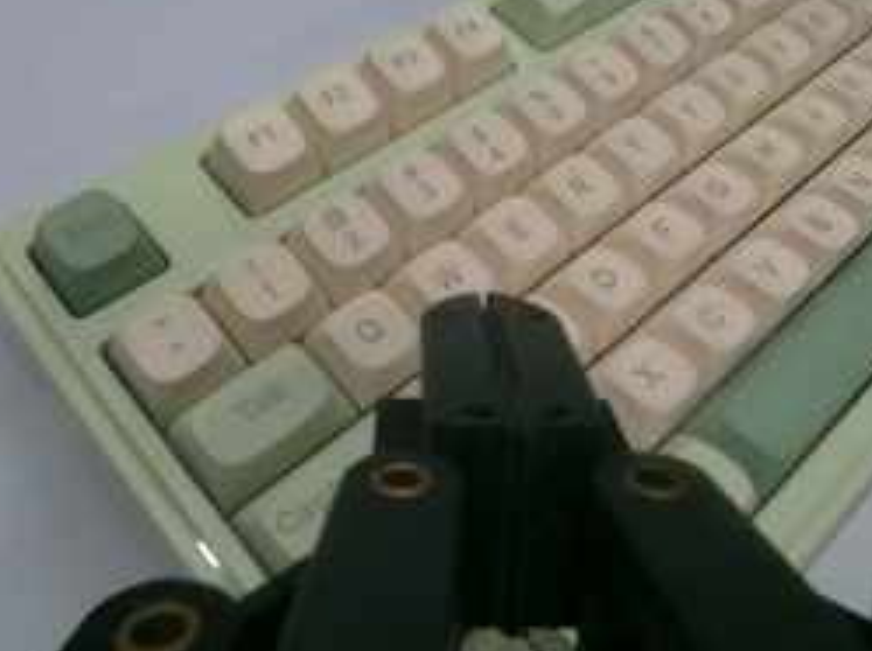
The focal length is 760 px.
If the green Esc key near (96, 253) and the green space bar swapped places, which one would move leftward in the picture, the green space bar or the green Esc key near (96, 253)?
the green space bar

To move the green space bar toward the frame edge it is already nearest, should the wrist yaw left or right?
left

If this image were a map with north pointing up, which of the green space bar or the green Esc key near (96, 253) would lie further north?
the green Esc key

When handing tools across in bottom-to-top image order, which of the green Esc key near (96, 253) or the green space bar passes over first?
the green space bar

